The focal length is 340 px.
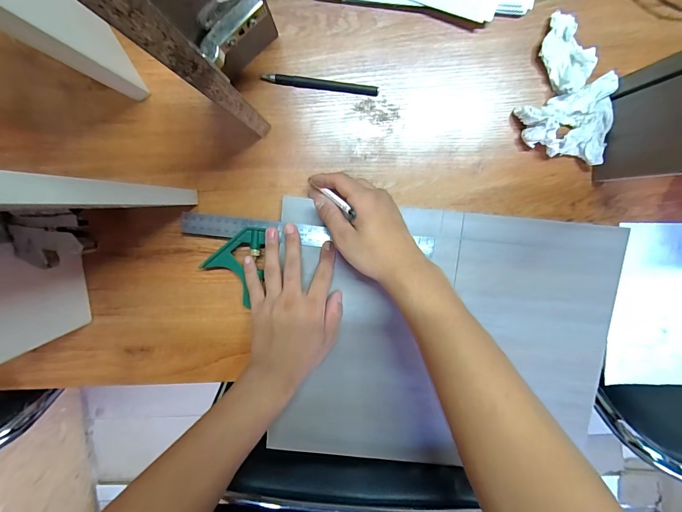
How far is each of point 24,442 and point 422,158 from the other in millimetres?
1310

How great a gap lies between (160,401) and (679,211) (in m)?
1.545

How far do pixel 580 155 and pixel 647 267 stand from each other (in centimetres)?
16.9

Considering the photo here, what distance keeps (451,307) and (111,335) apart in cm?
43.2

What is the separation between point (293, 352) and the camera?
14.60 inches

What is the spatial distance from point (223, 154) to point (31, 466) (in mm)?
1211

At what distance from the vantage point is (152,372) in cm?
45.5

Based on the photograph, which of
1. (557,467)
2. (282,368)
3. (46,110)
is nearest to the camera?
(557,467)

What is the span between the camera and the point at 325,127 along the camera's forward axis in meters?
0.412

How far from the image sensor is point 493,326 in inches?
16.72

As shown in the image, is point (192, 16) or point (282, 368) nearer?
point (192, 16)

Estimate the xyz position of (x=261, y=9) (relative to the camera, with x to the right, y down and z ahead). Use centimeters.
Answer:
(-7.0, -21.8, 30.3)

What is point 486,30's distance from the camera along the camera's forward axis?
395mm

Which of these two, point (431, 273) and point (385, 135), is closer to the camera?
point (431, 273)

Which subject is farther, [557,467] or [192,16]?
[192,16]

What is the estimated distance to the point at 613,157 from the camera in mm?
389

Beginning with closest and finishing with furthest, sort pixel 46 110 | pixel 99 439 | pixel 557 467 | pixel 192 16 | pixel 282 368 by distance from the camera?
pixel 557 467
pixel 192 16
pixel 282 368
pixel 46 110
pixel 99 439

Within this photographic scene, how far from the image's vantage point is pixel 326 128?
41.3 cm

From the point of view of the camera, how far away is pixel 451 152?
1.368ft

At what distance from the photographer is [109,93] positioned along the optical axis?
1.316 ft

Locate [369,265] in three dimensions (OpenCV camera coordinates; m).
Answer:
(0.027, 0.009, 0.333)

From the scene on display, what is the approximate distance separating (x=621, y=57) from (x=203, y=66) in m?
0.460

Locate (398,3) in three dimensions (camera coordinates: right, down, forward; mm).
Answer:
(65, -286, 388)
